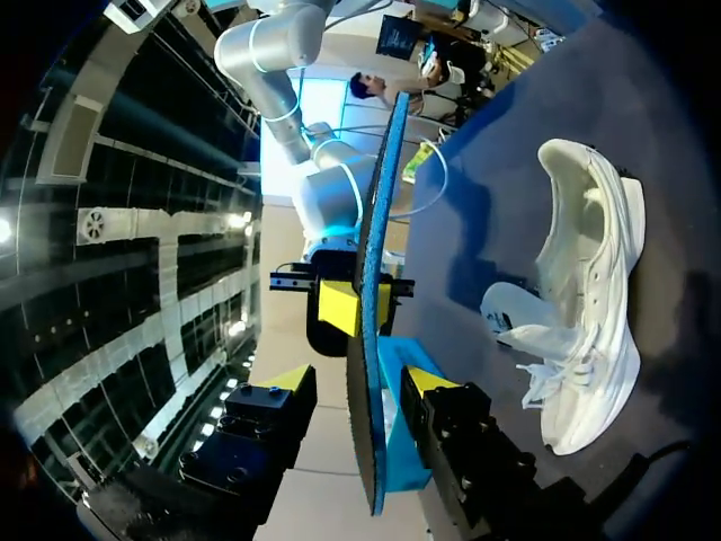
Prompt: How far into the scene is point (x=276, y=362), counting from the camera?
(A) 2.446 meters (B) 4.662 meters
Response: A

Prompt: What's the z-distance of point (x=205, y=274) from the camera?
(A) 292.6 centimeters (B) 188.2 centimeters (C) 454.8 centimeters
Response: C

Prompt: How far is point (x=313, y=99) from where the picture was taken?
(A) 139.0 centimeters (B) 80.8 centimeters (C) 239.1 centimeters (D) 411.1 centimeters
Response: A

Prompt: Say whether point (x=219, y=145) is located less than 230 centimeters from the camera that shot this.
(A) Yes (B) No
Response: B

